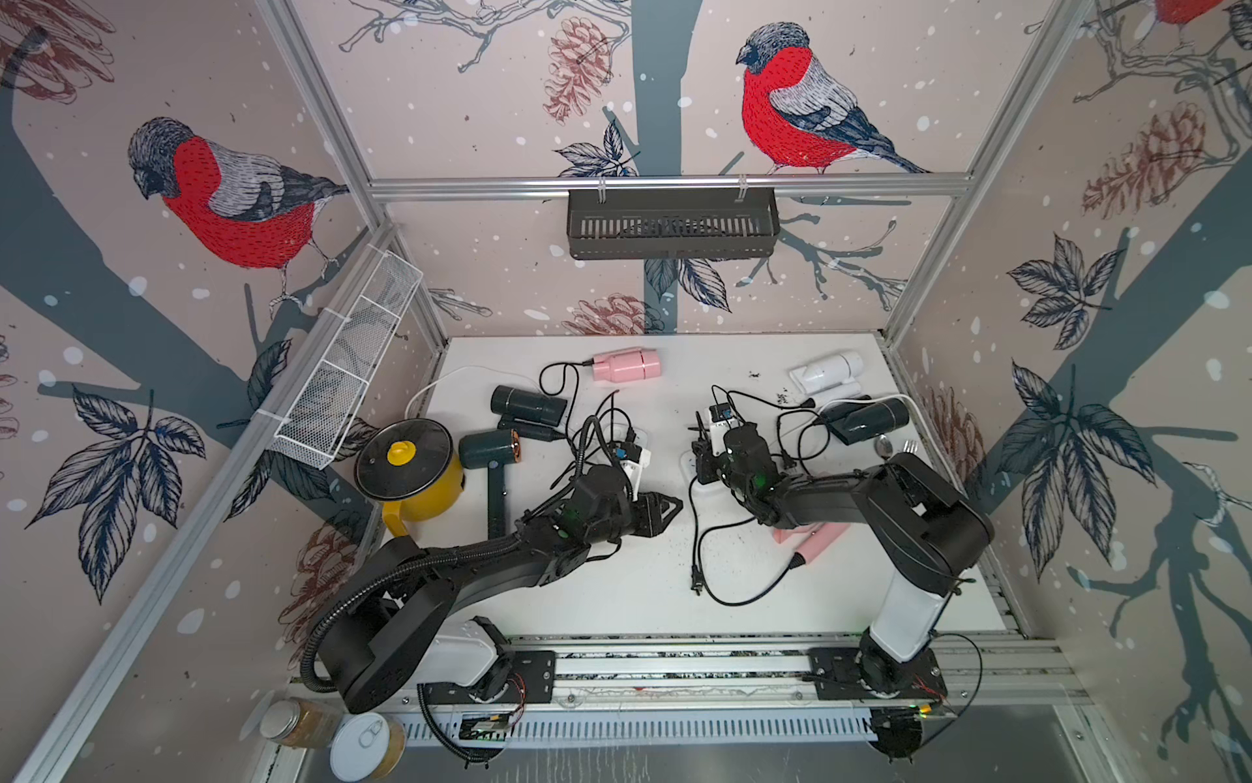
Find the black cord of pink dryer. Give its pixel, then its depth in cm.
(586, 363), 115.4 cm
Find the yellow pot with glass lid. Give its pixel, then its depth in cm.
(411, 463), 85.2 cm
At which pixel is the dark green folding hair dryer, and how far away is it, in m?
(855, 422), 1.006 m
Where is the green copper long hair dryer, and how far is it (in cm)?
(490, 451), 94.9 cm
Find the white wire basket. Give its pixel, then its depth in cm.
(360, 333), 93.0 cm
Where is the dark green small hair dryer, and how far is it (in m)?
(536, 417), 1.023 m
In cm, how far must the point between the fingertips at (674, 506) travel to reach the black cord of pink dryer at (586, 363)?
45.7
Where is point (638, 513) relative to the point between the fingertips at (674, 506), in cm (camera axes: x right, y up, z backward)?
-6.2, 1.2, 8.4
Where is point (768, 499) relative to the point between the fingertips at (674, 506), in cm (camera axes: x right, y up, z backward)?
13.3, 4.2, 11.7
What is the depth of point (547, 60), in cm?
80.7
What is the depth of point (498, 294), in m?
1.170
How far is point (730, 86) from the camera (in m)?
0.840
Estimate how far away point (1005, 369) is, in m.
0.834
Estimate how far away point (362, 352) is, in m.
0.911
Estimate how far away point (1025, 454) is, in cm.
81.3
